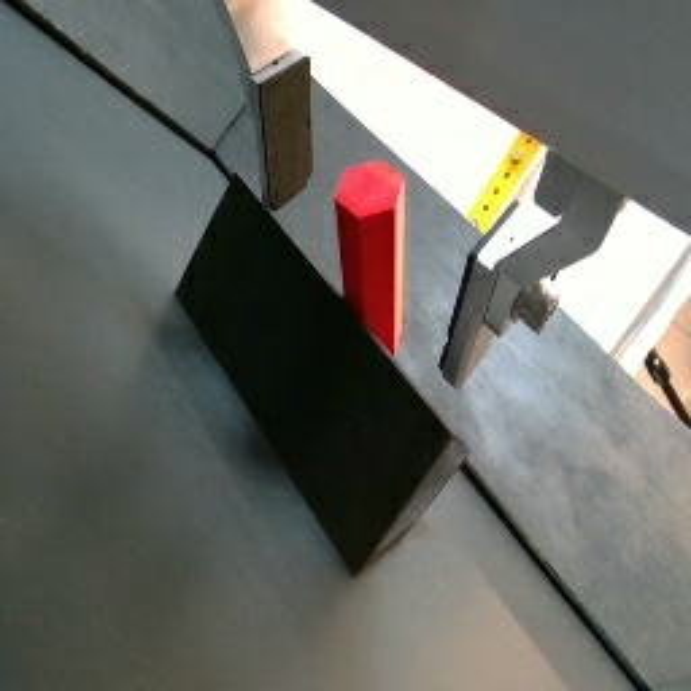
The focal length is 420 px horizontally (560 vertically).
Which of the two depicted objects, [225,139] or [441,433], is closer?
[441,433]

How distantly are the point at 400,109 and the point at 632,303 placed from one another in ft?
1.197

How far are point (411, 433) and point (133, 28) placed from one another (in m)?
0.420

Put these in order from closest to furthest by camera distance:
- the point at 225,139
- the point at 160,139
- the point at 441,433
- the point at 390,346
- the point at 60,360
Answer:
1. the point at 60,360
2. the point at 441,433
3. the point at 390,346
4. the point at 160,139
5. the point at 225,139

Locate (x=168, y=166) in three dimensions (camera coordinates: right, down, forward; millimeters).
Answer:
(-134, -109, 335)

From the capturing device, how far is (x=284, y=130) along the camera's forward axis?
0.479 ft

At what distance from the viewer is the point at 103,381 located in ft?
0.379

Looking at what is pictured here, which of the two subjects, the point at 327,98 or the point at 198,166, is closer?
the point at 198,166

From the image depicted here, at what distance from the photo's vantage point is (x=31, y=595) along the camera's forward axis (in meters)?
0.069

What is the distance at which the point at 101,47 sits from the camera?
1.209 ft

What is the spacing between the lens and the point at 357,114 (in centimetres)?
65.1

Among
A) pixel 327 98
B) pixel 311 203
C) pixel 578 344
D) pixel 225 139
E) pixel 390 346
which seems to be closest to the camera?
pixel 390 346

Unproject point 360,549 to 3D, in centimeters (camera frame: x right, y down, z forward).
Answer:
(0.8, 4.9, 13.8)

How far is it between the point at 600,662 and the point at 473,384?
177 mm

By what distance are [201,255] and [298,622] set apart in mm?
120

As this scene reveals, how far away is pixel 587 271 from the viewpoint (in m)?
0.504

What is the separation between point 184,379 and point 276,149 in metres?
0.068

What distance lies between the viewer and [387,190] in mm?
130

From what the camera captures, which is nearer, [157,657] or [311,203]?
[157,657]

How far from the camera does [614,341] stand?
46.1 cm

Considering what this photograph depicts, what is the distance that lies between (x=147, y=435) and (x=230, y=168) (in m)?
0.424

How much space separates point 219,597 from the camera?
0.095 m

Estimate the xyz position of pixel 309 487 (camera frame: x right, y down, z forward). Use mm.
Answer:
(-10, 37, 149)
